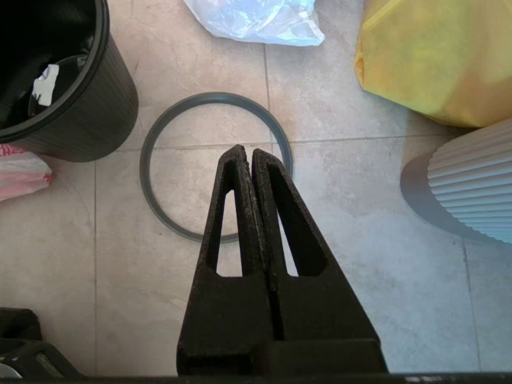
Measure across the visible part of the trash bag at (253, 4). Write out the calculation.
Actual size ≈ 20.7 cm
Endpoints: (187, 4), (313, 4)
Size in the image = 313 − 187 = 126 px
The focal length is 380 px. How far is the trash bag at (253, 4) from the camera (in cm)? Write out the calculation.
Distance = focal length × actual size ÷ size in the image = 380 × 20.7 ÷ 126 = 62.4 cm
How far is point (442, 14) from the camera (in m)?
0.47
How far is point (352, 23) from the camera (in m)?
0.66
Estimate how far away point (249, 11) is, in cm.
57.8
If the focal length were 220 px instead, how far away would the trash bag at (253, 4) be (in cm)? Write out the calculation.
Distance = focal length × actual size ÷ size in the image = 220 × 20.7 ÷ 126 = 36.1 cm
